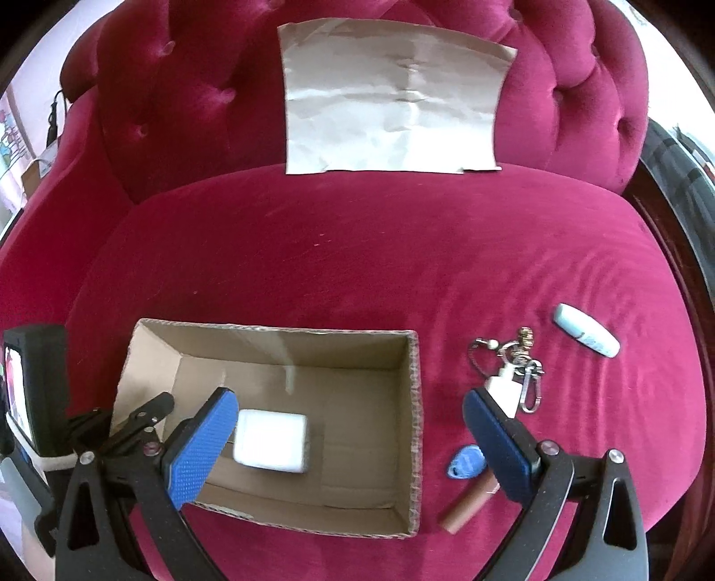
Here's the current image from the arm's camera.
Prompt: Of pixel (553, 134) and pixel (142, 323), which one is farther from the camera?
Response: pixel (553, 134)

Prompt: i need the depth for pixel (387, 484)
Answer in millimetres. No need to be exact.
Response: 169 mm

Prompt: In three-dimensional space, how far apart are pixel (266, 406) and pixel (233, 212) (millimetres)? No need to be exact.
Response: 255 mm

Prompt: Camera-to-pixel (380, 324) range (millimetres)? No need to be exact.
Response: 234 mm

Prompt: I'd like to know how much farther pixel (233, 212) is than pixel (266, 406) from where the camera is. Answer in millimetres. No need to be exact.
Response: 121 mm

Prompt: Length of the straight line joining pixel (553, 134) and pixel (387, 484) (millimetres)? No need to be exact.
Response: 544 mm

